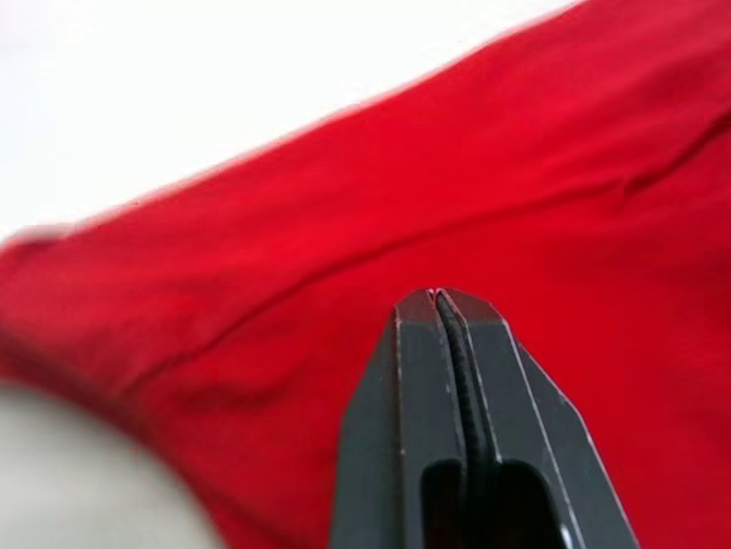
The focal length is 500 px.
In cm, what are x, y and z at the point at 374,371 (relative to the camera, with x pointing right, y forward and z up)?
(0.1, 6.8, -1.3)

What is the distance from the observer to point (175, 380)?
10.7cm

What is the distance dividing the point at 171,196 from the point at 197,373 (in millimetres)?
63

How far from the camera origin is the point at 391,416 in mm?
61

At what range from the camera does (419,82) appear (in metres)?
0.201

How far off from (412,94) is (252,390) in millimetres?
133

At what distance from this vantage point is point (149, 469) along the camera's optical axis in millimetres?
102

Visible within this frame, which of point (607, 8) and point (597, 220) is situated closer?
point (597, 220)

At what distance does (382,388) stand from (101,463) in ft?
0.238

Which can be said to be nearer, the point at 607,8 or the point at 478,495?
the point at 478,495

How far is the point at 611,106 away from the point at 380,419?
162 millimetres

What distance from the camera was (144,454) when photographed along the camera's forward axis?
0.103 metres

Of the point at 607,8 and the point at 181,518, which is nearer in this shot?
the point at 181,518

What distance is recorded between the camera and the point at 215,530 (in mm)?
95

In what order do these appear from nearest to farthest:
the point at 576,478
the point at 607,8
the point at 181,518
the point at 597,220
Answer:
the point at 576,478, the point at 181,518, the point at 597,220, the point at 607,8

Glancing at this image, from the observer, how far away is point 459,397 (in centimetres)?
6.4

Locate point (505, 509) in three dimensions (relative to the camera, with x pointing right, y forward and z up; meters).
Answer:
(0.016, 0.058, -0.027)

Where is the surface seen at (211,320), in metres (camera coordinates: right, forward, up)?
(-0.035, 0.115, -0.010)

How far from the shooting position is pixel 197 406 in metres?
0.105

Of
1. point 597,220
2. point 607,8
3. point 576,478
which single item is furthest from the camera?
point 607,8

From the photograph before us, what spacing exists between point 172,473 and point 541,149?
139 millimetres

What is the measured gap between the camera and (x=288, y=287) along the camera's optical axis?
0.394ft

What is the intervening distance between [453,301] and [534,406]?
0.022m
